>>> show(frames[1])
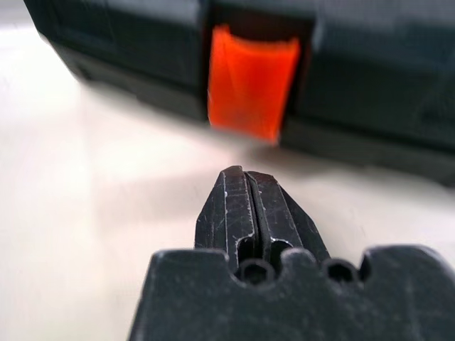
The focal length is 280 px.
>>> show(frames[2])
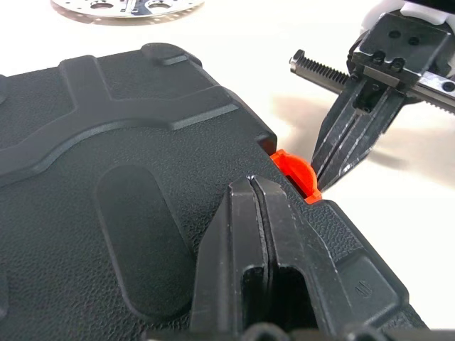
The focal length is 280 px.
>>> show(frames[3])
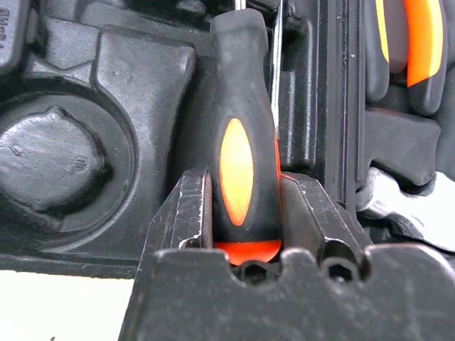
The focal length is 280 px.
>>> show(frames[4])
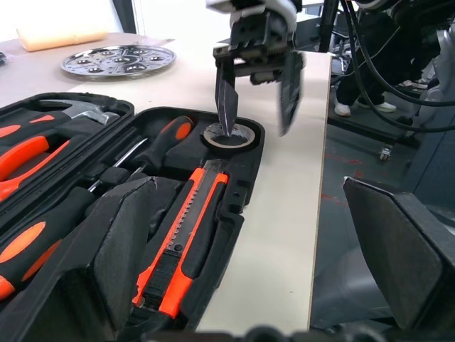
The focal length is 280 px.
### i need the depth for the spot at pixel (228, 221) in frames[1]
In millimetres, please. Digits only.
66

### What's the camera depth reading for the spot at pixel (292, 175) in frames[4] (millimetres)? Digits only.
258

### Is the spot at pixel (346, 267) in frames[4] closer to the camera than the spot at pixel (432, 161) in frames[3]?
No

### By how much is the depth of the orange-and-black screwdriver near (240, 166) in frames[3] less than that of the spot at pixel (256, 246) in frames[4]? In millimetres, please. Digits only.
108

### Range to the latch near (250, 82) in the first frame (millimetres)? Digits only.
94

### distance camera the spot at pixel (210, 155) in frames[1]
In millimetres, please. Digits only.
131

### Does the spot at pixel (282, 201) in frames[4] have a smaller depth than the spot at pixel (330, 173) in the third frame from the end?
No

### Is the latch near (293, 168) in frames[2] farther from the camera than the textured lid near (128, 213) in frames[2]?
Yes

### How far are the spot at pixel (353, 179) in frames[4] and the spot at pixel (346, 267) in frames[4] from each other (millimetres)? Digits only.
374

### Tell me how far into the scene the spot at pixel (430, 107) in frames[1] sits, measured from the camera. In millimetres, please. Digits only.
85

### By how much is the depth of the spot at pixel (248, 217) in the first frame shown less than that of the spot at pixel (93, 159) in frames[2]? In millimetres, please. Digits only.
44

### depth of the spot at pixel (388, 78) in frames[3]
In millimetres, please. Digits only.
144

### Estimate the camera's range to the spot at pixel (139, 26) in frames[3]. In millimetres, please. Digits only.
109

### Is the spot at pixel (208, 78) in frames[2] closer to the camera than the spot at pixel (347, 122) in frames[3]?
No

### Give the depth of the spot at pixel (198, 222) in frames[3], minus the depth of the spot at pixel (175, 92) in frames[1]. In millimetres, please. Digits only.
-52

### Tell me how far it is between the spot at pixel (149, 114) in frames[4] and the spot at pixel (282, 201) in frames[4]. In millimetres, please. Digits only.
166

